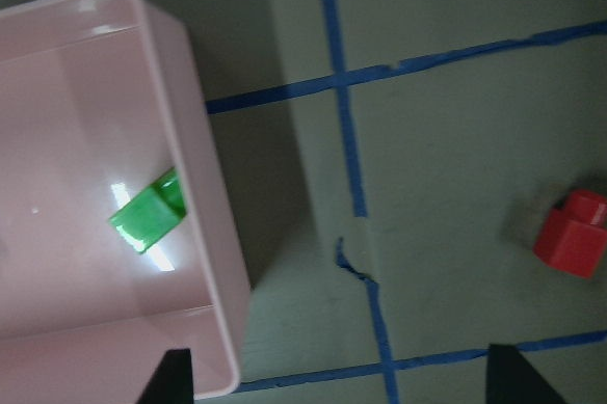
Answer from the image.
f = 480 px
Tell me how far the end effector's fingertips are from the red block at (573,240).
259 mm
